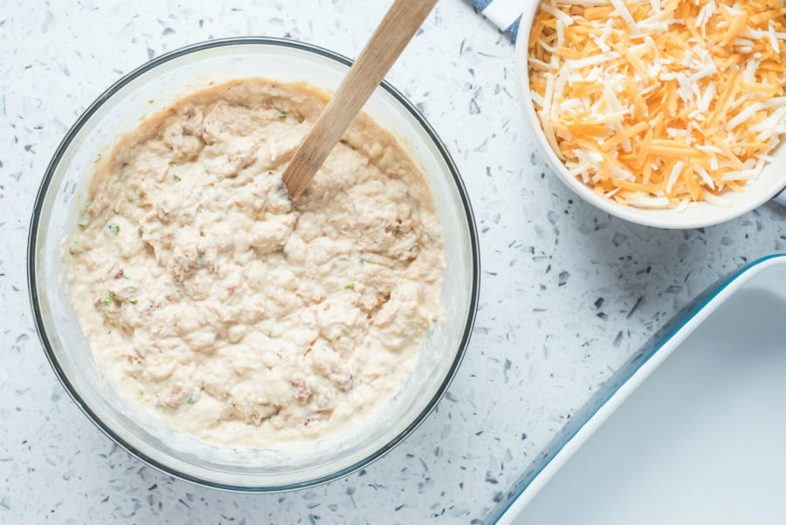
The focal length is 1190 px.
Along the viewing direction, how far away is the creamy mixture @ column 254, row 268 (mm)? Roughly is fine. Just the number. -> 614
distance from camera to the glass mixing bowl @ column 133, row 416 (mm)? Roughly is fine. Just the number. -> 615
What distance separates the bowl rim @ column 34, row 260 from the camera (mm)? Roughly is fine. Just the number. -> 590
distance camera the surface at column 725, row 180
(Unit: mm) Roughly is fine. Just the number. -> 619
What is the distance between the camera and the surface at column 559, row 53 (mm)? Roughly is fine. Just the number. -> 615
